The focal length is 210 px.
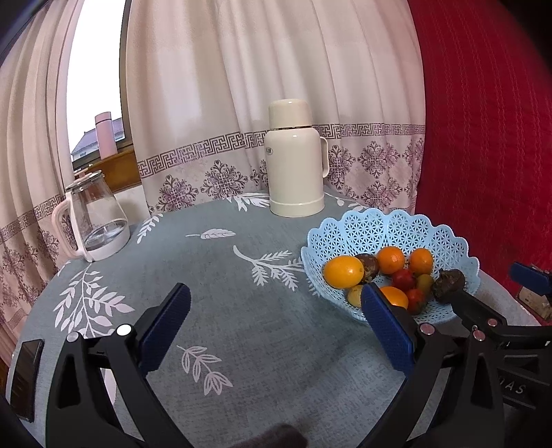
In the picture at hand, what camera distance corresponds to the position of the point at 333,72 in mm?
601

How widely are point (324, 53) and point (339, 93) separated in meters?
0.176

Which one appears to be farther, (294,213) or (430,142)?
(430,142)

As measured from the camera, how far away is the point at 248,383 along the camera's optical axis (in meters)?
0.147

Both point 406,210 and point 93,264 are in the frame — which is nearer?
point 93,264

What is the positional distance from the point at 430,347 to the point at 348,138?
0.810 metres

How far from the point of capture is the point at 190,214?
515mm

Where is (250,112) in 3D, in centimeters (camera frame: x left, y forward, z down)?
(7.4, 58.8, -35.1)

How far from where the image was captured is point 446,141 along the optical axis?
2.372 feet

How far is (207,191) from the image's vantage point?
628 millimetres

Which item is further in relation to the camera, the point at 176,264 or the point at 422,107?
the point at 422,107

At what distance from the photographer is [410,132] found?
2.510 feet

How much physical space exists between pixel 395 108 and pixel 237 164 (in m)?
0.722

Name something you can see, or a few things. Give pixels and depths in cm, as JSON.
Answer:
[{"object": "basket", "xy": [389, 223], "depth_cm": 29.0}]

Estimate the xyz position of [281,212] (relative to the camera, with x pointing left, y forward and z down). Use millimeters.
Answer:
(-15, 455, -30)

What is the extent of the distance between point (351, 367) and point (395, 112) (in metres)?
0.955

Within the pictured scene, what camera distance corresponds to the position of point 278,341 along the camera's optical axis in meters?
0.186

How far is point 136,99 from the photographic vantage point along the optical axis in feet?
1.356
